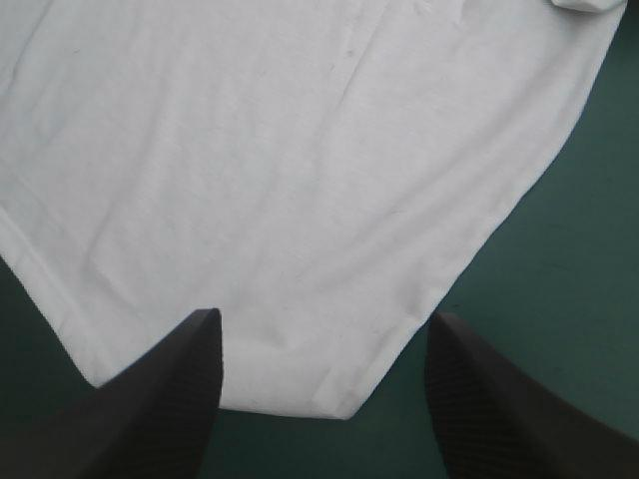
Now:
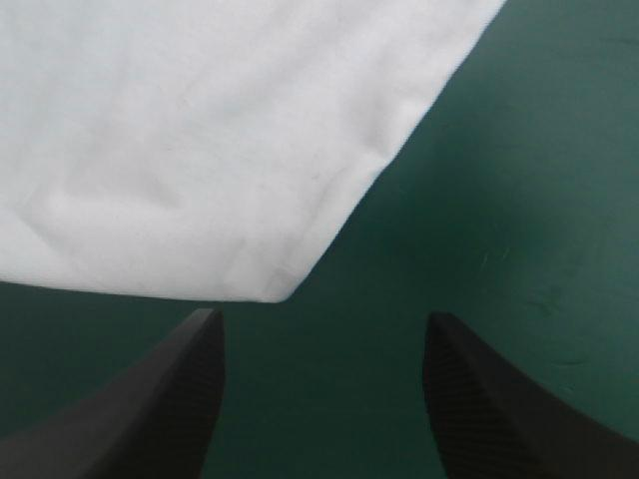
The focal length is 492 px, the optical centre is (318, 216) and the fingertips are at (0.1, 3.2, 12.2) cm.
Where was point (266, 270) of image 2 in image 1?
[341, 392]
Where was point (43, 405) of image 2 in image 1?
out of view
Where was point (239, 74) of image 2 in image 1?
[333, 267]
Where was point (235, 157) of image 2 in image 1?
[326, 316]
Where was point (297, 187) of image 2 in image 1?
[364, 337]
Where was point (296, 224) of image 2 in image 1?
[362, 360]
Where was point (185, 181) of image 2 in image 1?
[293, 329]
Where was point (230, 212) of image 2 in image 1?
[320, 351]
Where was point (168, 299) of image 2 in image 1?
[270, 415]
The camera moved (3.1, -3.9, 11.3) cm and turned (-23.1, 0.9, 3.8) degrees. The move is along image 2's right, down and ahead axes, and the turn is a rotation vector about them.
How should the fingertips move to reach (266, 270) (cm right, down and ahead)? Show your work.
In image 1: (341, 392)
Lens distortion: small
Without the rotation = (341, 392) rotated by (23.1, -0.9, -3.8) degrees = (337, 185)
Disparity in y = 185 − 270 = -85 px
Pixels from centre = 185 − 216 = -31 px
Depth = (focal length × move down − pixels from centre × move ahead) / disparity = (492 × (-3.9) − (-31) × 11.3) / (-85) = (-1918.8 − (-350.3)) / (-85) = -1568.5 / (-85) = 18.5 cm
Right of the camera = (x − centre x) × depth / focal length = (266 − 318) × 18.5 / 492 = -2.0 cm
Down from the camera = (y − centre y) × depth / focal length = (270 − 216) × 18.5 / 492 = 2.0 cm
Offset = (right, down, depth) − fingertips = (-2.0, 2.0, 18.5) − (0.1, 3.2, 12.2) = (-2.1, -1.2, 6.3) cm
Between the fingers? no
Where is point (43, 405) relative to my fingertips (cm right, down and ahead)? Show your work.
In image 1: out of view, so can't triangulate
Depth by eye ≈ 22.7 cm
Right of the camera ≈ -12.5 cm
Down from the camera ≈ 8.6 cm
Offset = (right, down, depth) − fingertips = (-12.5, 8.6, 22.7) − (0.1, 3.2, 12.2) = (-12.6, 5.4, 10.5) cm
Between the fingers? no
